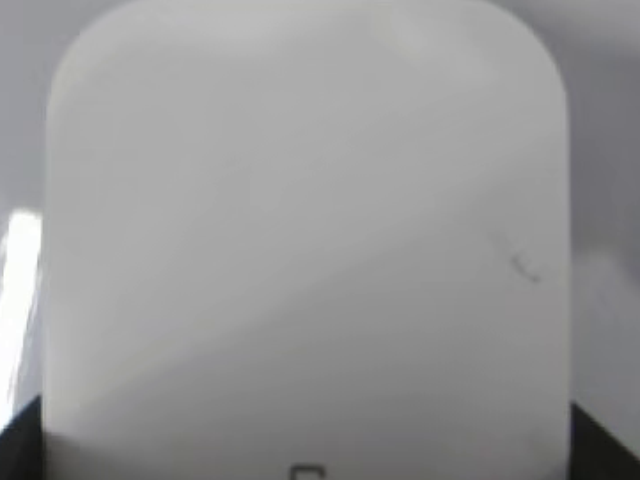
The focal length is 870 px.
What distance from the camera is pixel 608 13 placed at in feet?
0.447

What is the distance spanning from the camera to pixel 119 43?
97 mm

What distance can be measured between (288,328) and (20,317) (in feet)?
0.269

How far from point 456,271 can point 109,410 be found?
0.042 m

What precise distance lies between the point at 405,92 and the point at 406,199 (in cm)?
1.2

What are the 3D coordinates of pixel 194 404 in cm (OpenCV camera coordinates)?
(-1.4, 1.8, 9.7)

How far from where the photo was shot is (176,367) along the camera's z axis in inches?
3.81

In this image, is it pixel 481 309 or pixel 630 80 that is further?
pixel 630 80

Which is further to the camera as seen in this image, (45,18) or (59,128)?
(45,18)

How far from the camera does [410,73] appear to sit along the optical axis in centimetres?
9.6

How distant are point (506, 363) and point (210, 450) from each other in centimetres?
3.4

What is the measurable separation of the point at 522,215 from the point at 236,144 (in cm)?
3.2

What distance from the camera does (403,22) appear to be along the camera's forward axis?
0.096 meters

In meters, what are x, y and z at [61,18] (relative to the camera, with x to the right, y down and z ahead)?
(-0.046, -0.039, 0.156)

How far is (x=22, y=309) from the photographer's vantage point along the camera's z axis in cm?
16.0

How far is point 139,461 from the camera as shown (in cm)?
9.8

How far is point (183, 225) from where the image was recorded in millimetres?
96

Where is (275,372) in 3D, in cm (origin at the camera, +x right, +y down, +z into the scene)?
(-0.5, 1.5, 9.6)

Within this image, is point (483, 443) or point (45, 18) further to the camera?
point (45, 18)

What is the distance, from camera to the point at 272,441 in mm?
97

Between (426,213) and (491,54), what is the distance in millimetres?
19
